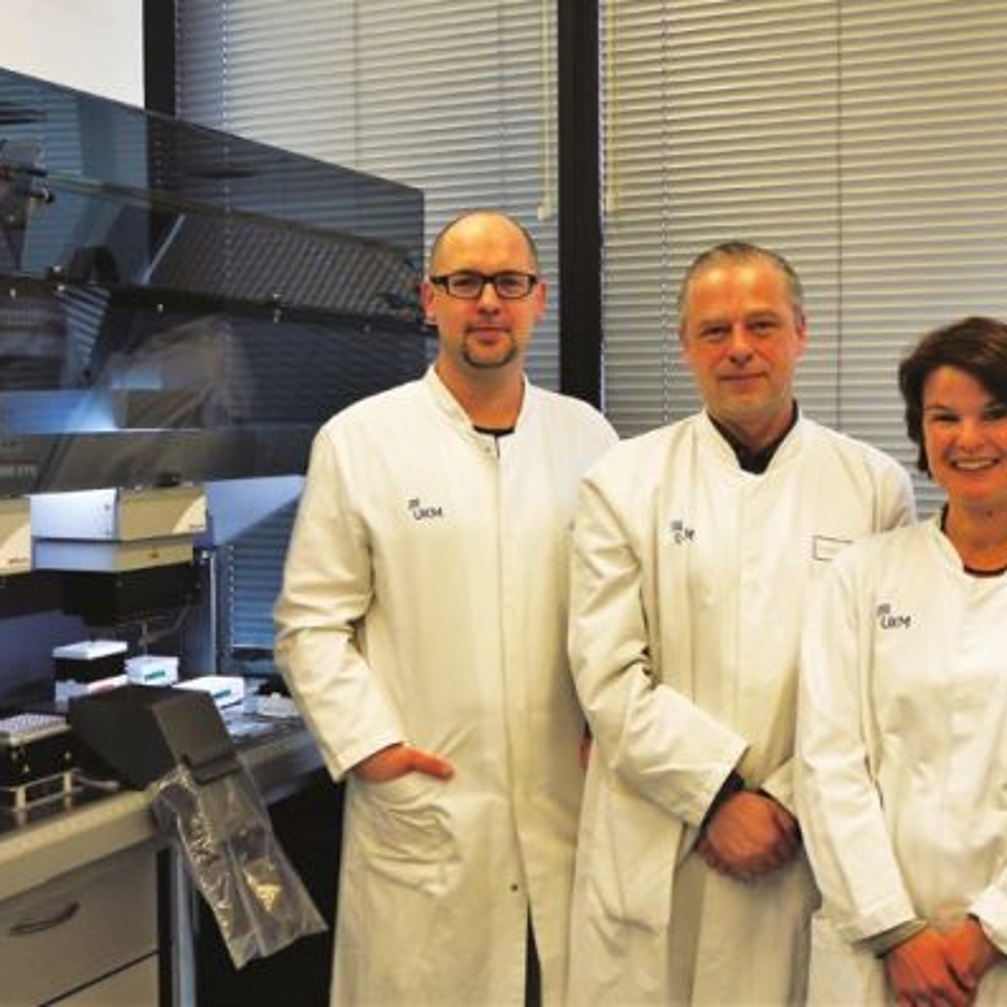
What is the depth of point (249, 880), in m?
2.033
